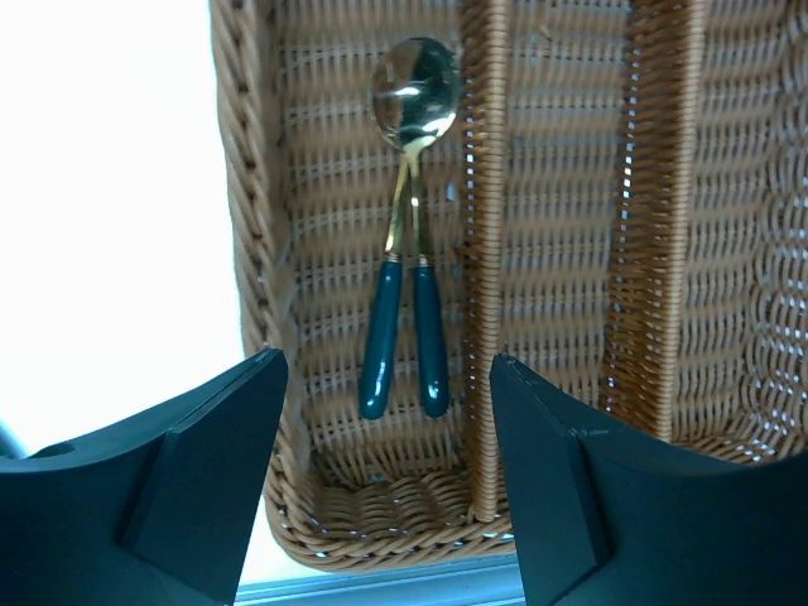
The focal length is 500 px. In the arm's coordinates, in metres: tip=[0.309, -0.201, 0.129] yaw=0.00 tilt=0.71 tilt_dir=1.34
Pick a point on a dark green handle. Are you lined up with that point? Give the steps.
Dark green handle: at (380, 350)
Spot straight below the gripper: (353, 299)
Error right in the picture: about 0.012 m
Error up in the picture: about -0.024 m
Picture right, in the arm's axes = (cos(yaw), sin(yaw)) = (cos(0.00), sin(0.00)) = (1.000, 0.000)
Picture up, in the arm's axes = (-sin(yaw), cos(yaw)) = (0.000, 1.000)
Move = error right * picture right + error up * picture up = 0.012 * (1.000, 0.000) + (-0.024) * (0.000, 1.000) = (0.012, -0.024) m
New position = tip + move = (0.309, -0.201) + (0.012, -0.024) = (0.321, -0.225) m
Length of the move = sqrt(0.012^2 + (-0.024)^2) = 0.027 m
Lined up (within 0.02 m)? 0.027 >= 0.02, so no
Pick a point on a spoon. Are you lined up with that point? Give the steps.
Spoon: at (417, 78)
Spot straight below the gripper: (353, 299)
Error right in the picture: about 0.027 m
Error up in the picture: about 0.100 m
Picture right, in the arm's axes = (cos(yaw), sin(yaw)) = (cos(0.00), sin(0.00)) = (1.000, 0.000)
Picture up, in the arm's axes = (-sin(yaw), cos(yaw)) = (0.000, 1.000)
Move = error right * picture right + error up * picture up = 0.027 * (1.000, 0.000) + 0.100 * (0.000, 1.000) = (0.027, 0.100) m
New position = tip + move = (0.309, -0.201) + (0.027, 0.100) = (0.336, -0.101) m
Length of the move = sqrt(0.027^2 + 0.100^2) = 0.104 m
Lined up (within 0.02 m)? 0.104 >= 0.02, so no
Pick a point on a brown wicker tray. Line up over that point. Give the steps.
Brown wicker tray: at (633, 268)
Spot straight below the gripper: (353, 299)
Error right in the picture: about 0.142 m
Error up in the picture: about 0.016 m
Picture right, in the arm's axes = (cos(yaw), sin(yaw)) = (cos(0.00), sin(0.00)) = (1.000, 0.000)
Picture up, in the arm's axes = (-sin(yaw), cos(yaw)) = (0.000, 1.000)
Move = error right * picture right + error up * picture up = 0.142 * (1.000, 0.000) + 0.016 * (0.000, 1.000) = (0.142, 0.016) m
New position = tip + move = (0.309, -0.201) + (0.142, 0.016) = (0.451, -0.185) m
Length of the move = sqrt(0.142^2 + 0.016^2) = 0.143 m
Lined up already (within 0.02 m)? 0.143 >= 0.02, so no
